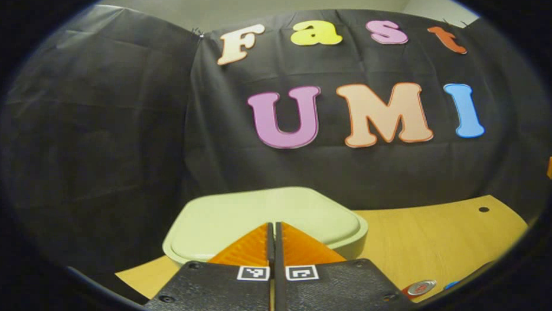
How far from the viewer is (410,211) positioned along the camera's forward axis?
0.602 m

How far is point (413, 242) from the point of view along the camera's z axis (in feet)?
1.322

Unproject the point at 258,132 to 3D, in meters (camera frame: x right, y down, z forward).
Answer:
(-0.073, -0.113, 0.787)

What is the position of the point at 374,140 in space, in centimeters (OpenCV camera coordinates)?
(36.2, -6.0, 61.2)

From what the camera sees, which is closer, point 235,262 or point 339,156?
point 235,262

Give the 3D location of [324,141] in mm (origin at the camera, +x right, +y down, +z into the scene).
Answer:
(184, -61, 686)

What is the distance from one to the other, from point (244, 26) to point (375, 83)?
80.4cm

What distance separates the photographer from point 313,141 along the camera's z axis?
2.304 feet

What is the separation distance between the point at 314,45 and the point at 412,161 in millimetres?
690

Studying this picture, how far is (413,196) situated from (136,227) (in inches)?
45.03

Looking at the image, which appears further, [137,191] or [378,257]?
[137,191]

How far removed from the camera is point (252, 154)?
0.829 meters

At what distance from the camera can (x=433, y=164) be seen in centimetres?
55.7

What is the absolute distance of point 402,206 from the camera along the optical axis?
637mm

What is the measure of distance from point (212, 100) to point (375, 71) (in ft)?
2.518

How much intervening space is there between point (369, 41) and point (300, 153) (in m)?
0.650

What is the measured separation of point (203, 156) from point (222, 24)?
1.051 metres

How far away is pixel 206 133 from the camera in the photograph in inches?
34.80

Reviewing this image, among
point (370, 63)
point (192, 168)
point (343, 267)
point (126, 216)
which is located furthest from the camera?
point (192, 168)

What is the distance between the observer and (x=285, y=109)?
0.729 m

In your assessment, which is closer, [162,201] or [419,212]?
[419,212]

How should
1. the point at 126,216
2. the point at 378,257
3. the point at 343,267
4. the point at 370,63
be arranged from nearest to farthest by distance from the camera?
the point at 343,267
the point at 378,257
the point at 126,216
the point at 370,63

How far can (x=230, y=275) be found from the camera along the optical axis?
6.6 centimetres
